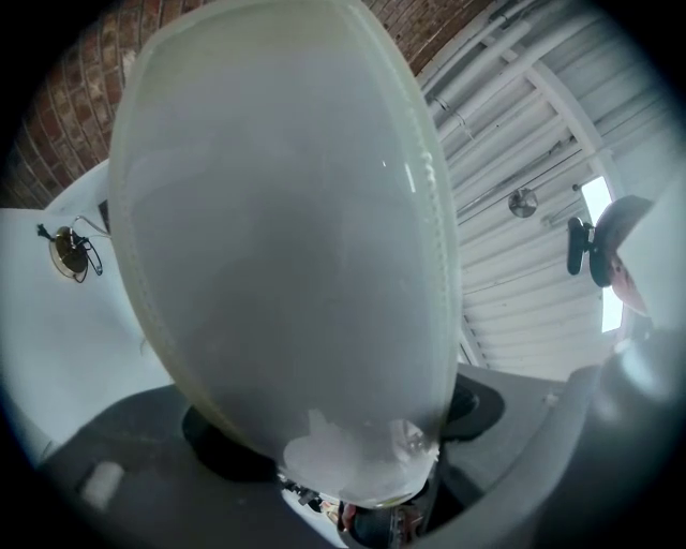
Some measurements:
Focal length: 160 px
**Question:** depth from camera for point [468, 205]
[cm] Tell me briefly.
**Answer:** About 113.3cm from the camera.

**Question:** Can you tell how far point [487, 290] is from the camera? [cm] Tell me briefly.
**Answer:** Approximately 132.1cm.

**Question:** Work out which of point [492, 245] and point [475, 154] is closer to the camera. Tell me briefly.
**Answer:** Closer: point [475, 154]

